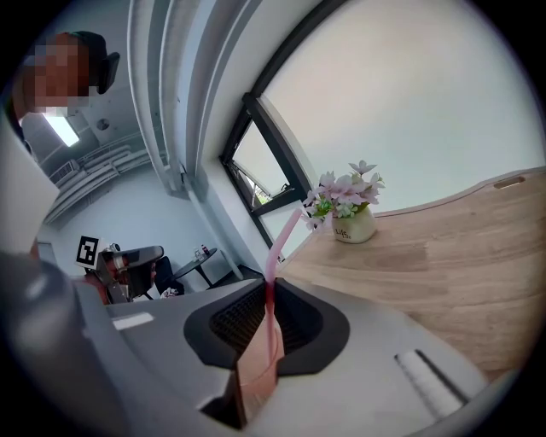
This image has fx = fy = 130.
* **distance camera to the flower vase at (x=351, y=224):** 0.293 metres
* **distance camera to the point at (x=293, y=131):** 0.804 metres
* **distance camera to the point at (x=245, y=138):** 1.183 metres
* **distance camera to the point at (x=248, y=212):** 1.639 metres
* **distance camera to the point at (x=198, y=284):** 1.886 metres
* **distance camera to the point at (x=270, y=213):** 1.464 metres
